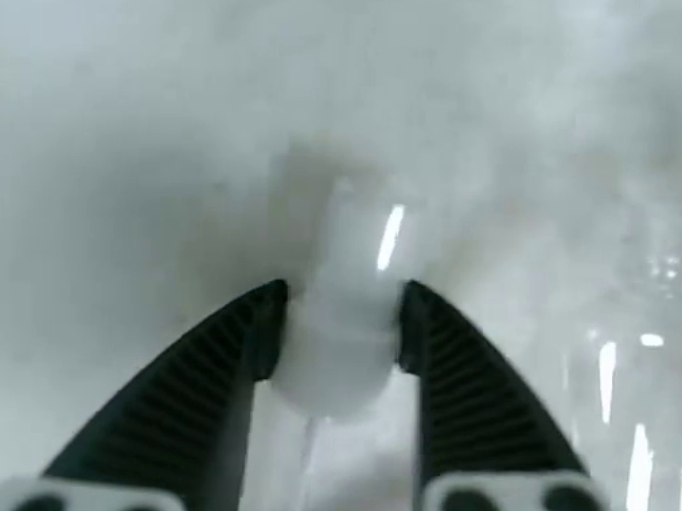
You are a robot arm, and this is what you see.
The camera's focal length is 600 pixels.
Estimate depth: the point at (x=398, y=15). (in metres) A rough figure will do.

Maybe 0.11 m.

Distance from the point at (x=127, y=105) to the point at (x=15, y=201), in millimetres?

It comes to 29 mm.

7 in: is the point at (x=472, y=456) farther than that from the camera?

no

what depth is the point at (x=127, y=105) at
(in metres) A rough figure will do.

The camera is 0.11 m from the point at (x=127, y=105).

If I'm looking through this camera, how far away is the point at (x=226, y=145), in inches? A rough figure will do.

Depth: 5 in.

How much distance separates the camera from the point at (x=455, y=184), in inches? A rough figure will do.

Depth: 5 in.

